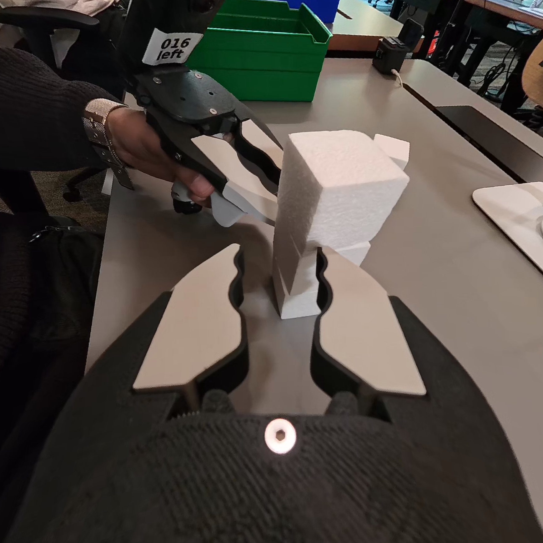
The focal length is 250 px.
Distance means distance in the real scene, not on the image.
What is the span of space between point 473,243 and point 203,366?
1.164 ft

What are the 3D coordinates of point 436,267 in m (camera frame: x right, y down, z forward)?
(0.185, -0.005, 0.273)

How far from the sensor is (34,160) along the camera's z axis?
0.264m

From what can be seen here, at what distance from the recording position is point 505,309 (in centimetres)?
25.0

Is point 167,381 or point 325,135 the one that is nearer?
point 167,381

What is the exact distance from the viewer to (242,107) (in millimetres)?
222

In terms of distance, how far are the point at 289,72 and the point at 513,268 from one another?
0.447 metres

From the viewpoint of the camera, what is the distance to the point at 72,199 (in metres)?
1.245

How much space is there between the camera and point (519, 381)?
0.693 feet

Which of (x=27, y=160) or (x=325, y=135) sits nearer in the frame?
(x=325, y=135)

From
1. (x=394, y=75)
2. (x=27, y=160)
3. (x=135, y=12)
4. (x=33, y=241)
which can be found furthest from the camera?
(x=394, y=75)

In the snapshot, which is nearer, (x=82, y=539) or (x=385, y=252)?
(x=82, y=539)

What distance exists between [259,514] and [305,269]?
0.420 ft

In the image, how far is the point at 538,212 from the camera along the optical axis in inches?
12.97

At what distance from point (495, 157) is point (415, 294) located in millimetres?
361

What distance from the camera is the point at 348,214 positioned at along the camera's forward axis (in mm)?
128

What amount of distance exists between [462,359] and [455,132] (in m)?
0.444

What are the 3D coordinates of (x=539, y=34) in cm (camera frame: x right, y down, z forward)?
(141.0, -124.5, 121.1)

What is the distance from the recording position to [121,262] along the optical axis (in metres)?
0.255

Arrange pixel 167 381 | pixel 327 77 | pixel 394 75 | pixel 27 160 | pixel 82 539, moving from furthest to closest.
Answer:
pixel 394 75
pixel 327 77
pixel 27 160
pixel 167 381
pixel 82 539

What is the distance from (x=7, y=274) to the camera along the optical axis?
224mm

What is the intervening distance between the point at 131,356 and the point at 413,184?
404mm

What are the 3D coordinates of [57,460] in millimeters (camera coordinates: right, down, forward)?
(-42, 37, 53)
